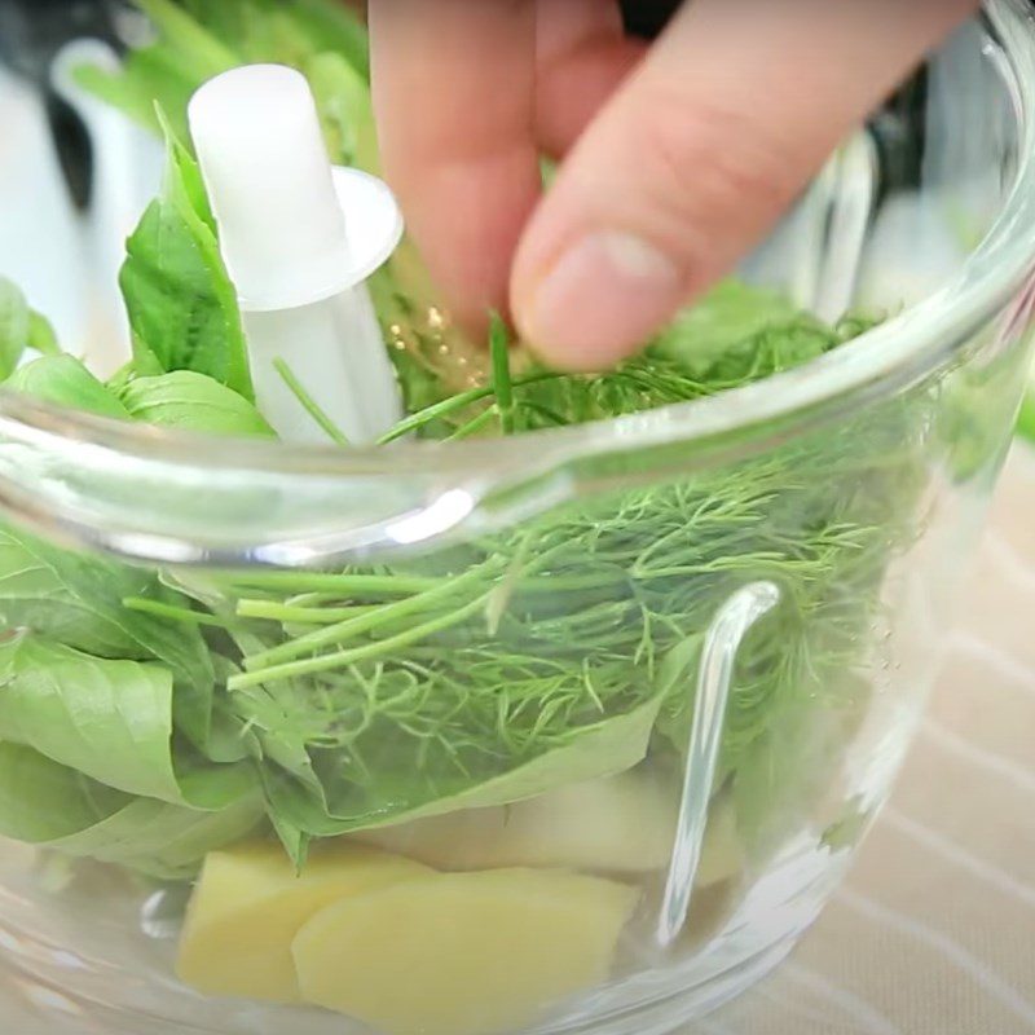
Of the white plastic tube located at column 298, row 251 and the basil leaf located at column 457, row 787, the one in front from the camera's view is the basil leaf.
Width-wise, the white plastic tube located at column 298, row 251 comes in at 0.8in.
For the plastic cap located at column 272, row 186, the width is 0.6in.
